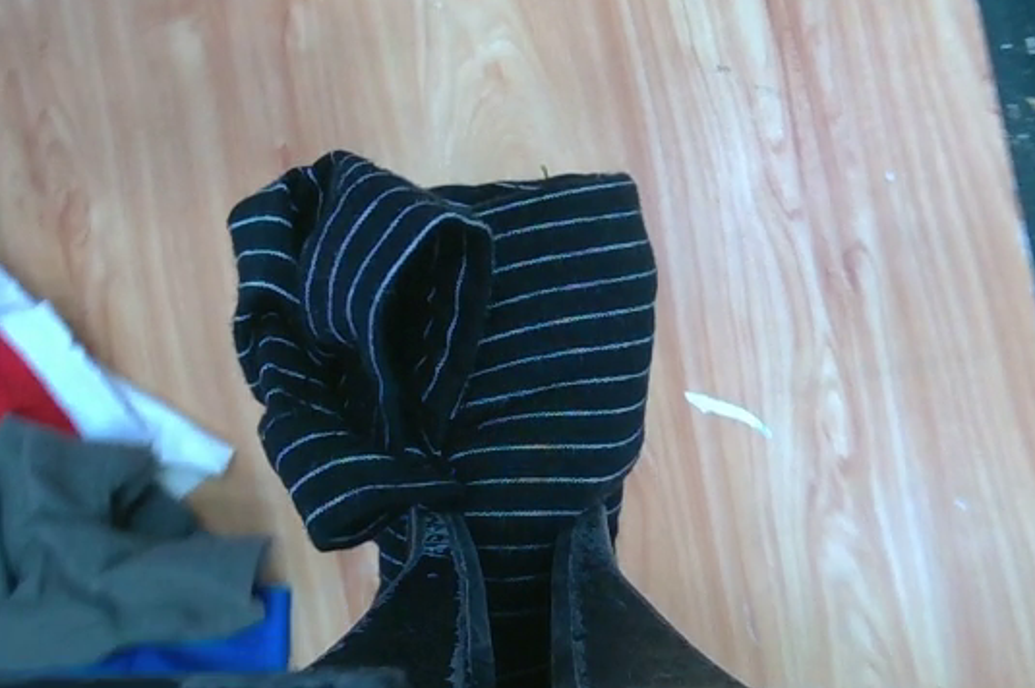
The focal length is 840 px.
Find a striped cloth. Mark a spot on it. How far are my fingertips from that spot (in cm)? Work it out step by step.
Where the fingertips would meet: pixel (525, 514), depth ≈ 14.9 cm
Striped cloth: pixel (447, 312), depth ≈ 12.2 cm
Forward = object depth - fingertip depth = 12.2 - 14.9 = -2.7 cm
Right of the fingertips ≈ -1.1 cm
Down from the fingertips ≈ -3.3 cm
Distance = √(forward² + right² + down²) = √((-2.7)² + (-1.1)² + (-3.3)²) = 4.4 cm
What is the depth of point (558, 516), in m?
0.123
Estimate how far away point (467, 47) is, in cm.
32.0
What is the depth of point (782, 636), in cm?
30.6
